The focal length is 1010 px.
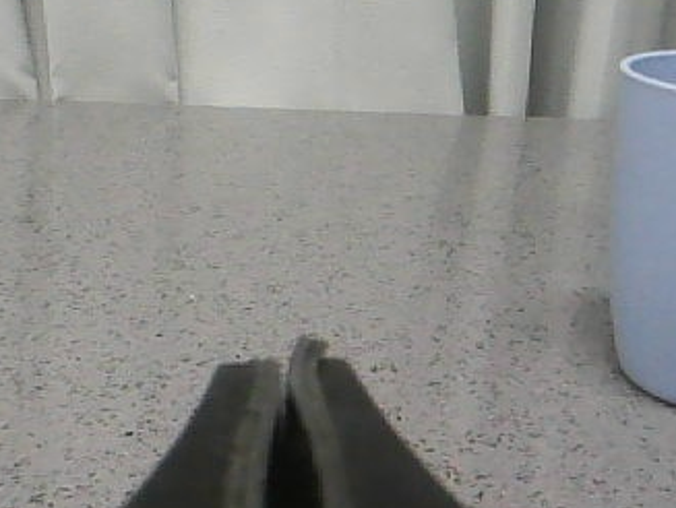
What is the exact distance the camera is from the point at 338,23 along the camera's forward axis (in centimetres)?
67.0

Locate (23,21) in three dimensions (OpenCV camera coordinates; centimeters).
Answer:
(-20.9, -15.5, 65.9)

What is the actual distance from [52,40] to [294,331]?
37.4 cm

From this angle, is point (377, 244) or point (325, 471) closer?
point (325, 471)

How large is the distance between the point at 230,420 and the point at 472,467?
0.209 meters

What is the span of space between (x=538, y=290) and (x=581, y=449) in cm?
11.9

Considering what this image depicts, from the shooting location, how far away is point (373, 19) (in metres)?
0.668

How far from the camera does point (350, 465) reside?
93 millimetres

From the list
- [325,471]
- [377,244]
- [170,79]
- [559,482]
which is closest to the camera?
[325,471]

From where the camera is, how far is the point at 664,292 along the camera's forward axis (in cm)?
32.7

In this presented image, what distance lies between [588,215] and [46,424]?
0.304 metres

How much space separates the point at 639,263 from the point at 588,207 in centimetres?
19.9

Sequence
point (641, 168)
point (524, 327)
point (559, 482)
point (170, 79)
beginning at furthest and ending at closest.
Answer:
point (170, 79) > point (524, 327) > point (641, 168) > point (559, 482)

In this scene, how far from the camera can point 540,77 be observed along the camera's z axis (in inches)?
28.43

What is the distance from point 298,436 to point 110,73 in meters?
0.604

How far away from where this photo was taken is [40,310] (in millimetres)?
380

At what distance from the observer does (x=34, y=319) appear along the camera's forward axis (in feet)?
1.222

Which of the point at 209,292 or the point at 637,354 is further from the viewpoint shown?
the point at 209,292

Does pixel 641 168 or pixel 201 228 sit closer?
pixel 641 168

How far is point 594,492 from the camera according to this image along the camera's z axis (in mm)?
294

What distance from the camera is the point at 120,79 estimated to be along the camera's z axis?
675mm

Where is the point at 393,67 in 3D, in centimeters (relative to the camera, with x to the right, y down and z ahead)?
(3.8, -12.7, 68.3)

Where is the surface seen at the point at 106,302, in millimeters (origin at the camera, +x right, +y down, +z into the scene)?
(-89, 19, 389)
